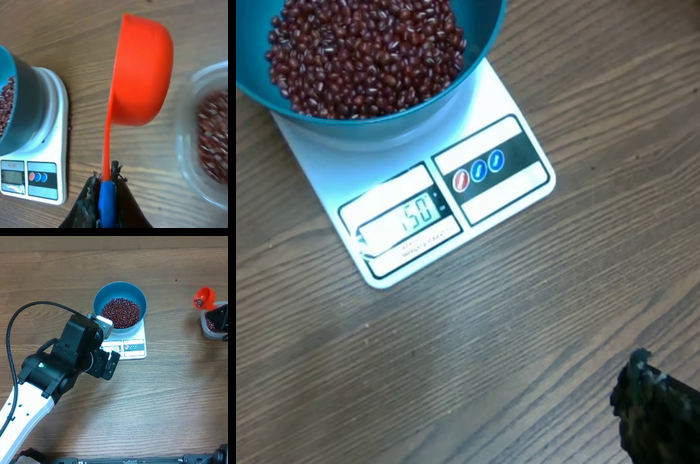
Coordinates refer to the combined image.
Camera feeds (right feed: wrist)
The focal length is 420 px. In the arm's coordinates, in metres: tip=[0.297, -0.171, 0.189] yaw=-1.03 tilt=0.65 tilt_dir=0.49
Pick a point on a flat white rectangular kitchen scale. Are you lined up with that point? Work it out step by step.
Flat white rectangular kitchen scale: at (507, 116)
Spot straight below the gripper: (411, 337)
Error right in the picture: about 0.065 m
Error up in the picture: about 0.155 m
Picture right, in the arm's axes = (cos(yaw), sin(yaw)) = (cos(-1.03), sin(-1.03)) = (0.515, -0.857)
Picture up, in the arm's axes = (-sin(yaw), cos(yaw)) = (0.857, 0.515)
Move = error right * picture right + error up * picture up = 0.065 * (0.515, -0.857) + 0.155 * (0.857, 0.515) = (0.166, 0.024) m
Target = tip + move = (0.297, -0.171) + (0.166, 0.024) = (0.463, -0.147) m
Length of the move = sqrt(0.166^2 + 0.024^2) = 0.168 m
Lined up (within 0.02 m)? 0.168 >= 0.02, so no
